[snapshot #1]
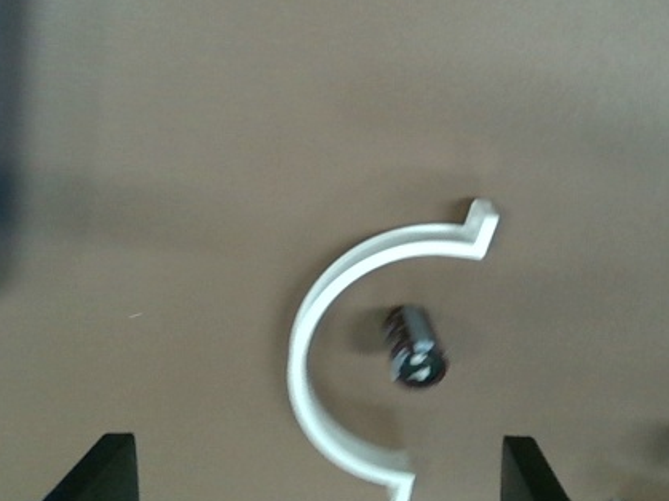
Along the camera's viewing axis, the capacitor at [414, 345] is 32.1 centimeters out.
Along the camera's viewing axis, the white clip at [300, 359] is 34.6 centimeters out.
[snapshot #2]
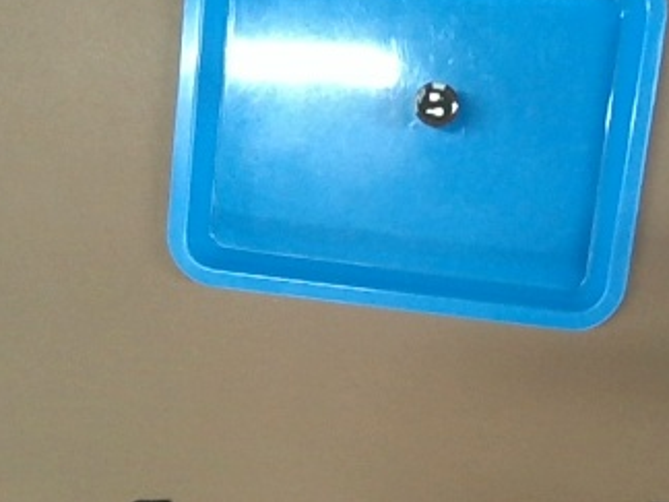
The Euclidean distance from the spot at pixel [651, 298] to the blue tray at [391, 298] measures 19.8 centimeters.
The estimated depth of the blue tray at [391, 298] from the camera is 58.6 centimeters.
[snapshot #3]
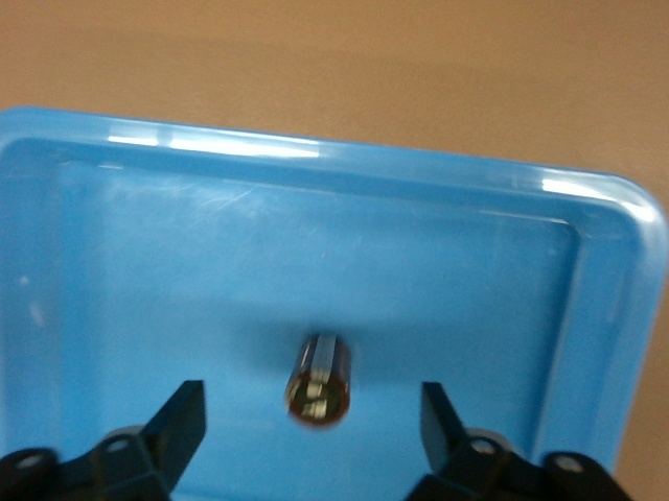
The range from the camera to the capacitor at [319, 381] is 17.8 centimeters.
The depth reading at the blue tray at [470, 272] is 21.4 centimeters.
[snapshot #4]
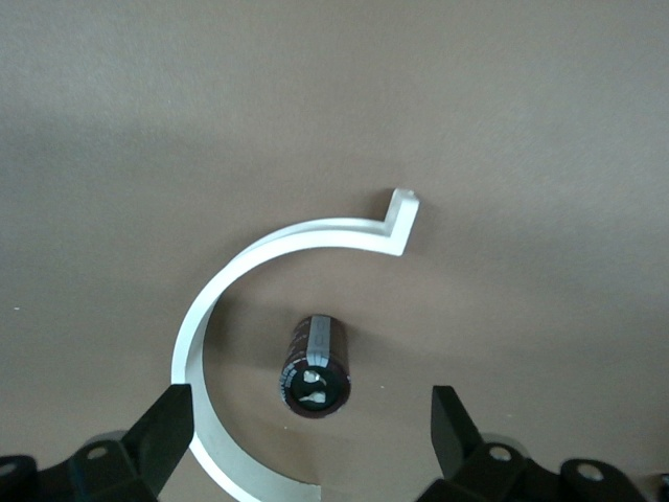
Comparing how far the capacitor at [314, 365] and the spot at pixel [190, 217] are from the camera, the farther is the spot at pixel [190, 217].
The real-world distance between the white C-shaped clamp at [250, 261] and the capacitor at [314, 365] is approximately 5.2 centimeters.
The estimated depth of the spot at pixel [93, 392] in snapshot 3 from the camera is 23.6 centimeters.
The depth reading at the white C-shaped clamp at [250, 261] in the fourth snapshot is 17.5 centimeters.
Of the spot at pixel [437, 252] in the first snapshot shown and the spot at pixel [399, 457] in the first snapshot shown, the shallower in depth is the spot at pixel [437, 252] in the first snapshot shown.
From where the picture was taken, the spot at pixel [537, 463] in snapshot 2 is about 61.2 centimeters away.
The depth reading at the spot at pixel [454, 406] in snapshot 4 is 13.2 centimeters.
